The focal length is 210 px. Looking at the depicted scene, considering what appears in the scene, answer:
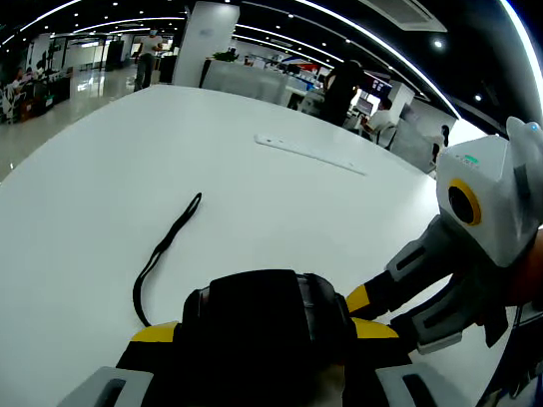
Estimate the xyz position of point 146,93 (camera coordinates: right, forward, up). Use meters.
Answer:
(-0.437, 0.575, 0.398)

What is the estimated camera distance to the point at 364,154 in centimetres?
72.4

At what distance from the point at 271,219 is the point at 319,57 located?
274.92 inches

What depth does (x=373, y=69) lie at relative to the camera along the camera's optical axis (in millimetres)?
5212

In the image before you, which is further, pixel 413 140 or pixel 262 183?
pixel 413 140

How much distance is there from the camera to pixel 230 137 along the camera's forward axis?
0.412 m

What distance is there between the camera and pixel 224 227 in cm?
21.1

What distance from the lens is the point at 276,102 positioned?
1076 mm

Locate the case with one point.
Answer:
[260, 311]

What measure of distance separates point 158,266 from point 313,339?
137 millimetres

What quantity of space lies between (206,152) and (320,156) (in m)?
0.282

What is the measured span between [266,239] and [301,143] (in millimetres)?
380

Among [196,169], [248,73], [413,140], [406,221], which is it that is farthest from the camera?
[413,140]

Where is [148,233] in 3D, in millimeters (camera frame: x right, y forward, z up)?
(-115, 171, -26)

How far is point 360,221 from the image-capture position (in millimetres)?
311

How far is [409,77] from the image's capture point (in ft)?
13.741

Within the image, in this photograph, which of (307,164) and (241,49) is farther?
(241,49)

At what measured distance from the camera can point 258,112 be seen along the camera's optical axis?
665 mm
